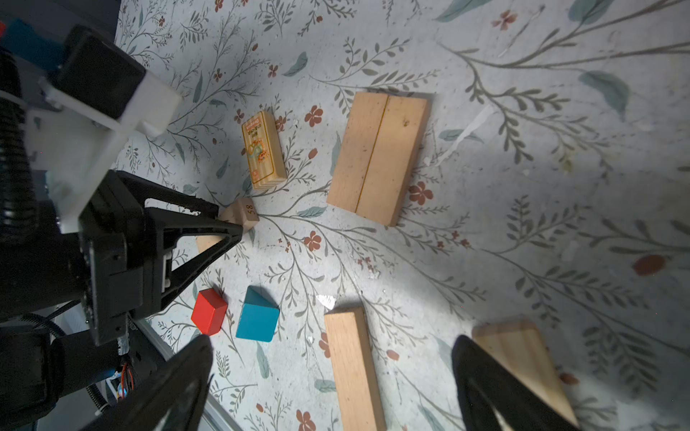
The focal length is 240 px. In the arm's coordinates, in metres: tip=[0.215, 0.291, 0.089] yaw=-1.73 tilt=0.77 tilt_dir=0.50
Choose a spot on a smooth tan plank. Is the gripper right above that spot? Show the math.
Smooth tan plank: at (346, 324)
Going straight down, the gripper lands at: (389, 303)
Gap right in the image ≈ -0.025 m
Gap up in the image ≈ -0.013 m
Image right, in the arm's axes = (cos(yaw), sin(yaw)) = (cos(-1.73), sin(-1.73)) = (-0.159, -0.987)
Image up, in the arm's axes = (-sin(yaw), cos(yaw)) = (0.987, -0.159)
Move = gap right · image right + gap up · image up = -0.025 · (-0.159, -0.987) + (-0.013) · (0.987, -0.159) = (-0.009, 0.027) m
New position = tip + move = (0.215, 0.291) + (-0.009, 0.027) = (0.206, 0.318) m
Length of the move = √((-0.009)² + 0.027²) = 0.028 m
Lined up (within 0.02 m)? 0.028 ≥ 0.02, so no
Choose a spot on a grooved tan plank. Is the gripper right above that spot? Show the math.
Grooved tan plank: at (403, 123)
Going straight down, the gripper lands at: (389, 303)
Gap right in the image ≈ 0.018 m
Gap up in the image ≈ 0.106 m
Image right, in the arm's axes = (cos(yaw), sin(yaw)) = (cos(-1.73), sin(-1.73)) = (-0.159, -0.987)
Image up, in the arm's axes = (-sin(yaw), cos(yaw)) = (0.987, -0.159)
Move = gap right · image right + gap up · image up = 0.018 · (-0.159, -0.987) + 0.106 · (0.987, -0.159) = (0.102, -0.035) m
New position = tip + move = (0.215, 0.291) + (0.102, -0.035) = (0.317, 0.256) m
Length of the move = √(0.102² + (-0.035)²) = 0.108 m
Lined up (within 0.02 m)? 0.108 ≥ 0.02, so no
